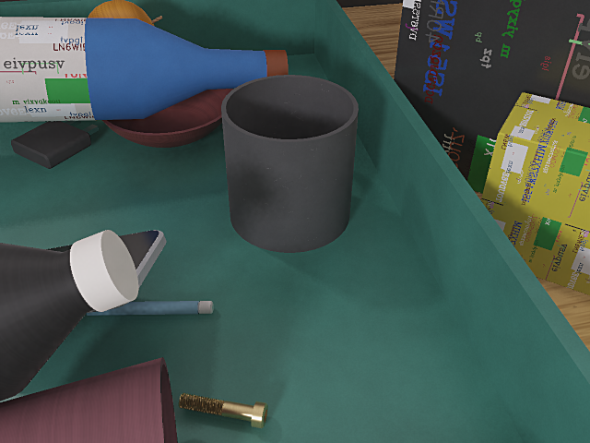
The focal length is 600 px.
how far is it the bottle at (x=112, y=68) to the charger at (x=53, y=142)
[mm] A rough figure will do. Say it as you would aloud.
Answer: Ninety-five millimetres
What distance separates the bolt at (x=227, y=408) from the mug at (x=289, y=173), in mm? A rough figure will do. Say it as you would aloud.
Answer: One hundred forty millimetres
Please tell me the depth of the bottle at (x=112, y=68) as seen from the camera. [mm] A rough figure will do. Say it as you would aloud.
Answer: Four hundred twenty-seven millimetres
